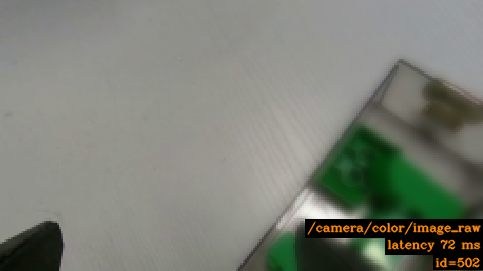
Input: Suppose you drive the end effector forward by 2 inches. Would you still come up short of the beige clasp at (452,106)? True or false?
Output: true
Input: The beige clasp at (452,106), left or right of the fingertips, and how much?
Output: 6.1 inches right
